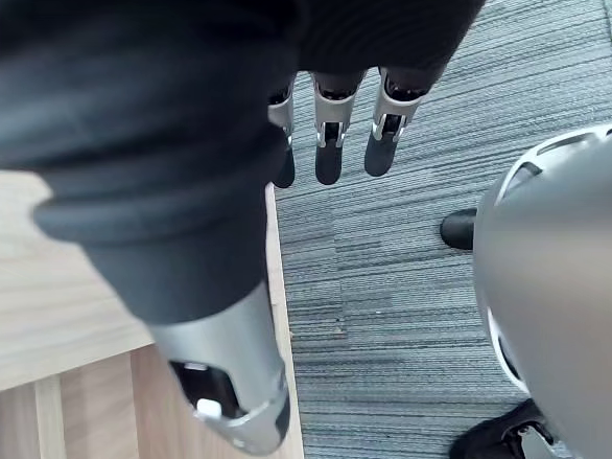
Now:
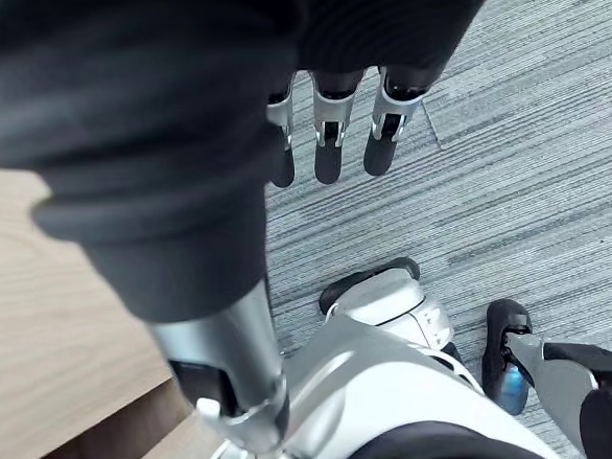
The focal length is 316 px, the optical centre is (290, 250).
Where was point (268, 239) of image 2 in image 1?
[392, 193]
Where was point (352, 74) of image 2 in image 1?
on the gripper
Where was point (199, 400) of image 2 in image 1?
on the gripper
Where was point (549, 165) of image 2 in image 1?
out of view
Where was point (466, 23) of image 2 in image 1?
on the gripper
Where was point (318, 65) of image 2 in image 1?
on the gripper
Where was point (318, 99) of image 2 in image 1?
on the gripper
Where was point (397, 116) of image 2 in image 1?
on the gripper
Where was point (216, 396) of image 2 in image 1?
on the gripper
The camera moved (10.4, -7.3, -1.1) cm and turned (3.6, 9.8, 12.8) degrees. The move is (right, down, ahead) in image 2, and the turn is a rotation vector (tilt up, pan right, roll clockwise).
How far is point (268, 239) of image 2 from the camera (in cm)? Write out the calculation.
In image 1: (392, 193)
Lens distortion: small
With the camera's turn undone = (392, 193) rotated by (-3.6, -9.8, -12.8) degrees = (322, 201)
Disparity in x = 322 - 268 = 54 px
Pixels from centre = 322 - 290 = 32 px
Depth = (focal length · move right - pixels from centre · move ahead) / disparity = (316 · 10.4 - 32 · (-1.1)) / 54 = (3286.4 - (-35.2)) / 54 = 3321.6 / 54 = 61.5 cm
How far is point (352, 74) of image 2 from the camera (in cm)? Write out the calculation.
In image 1: it moves with the camera, so can't triangulate
Depth ≈ 12.3 cm
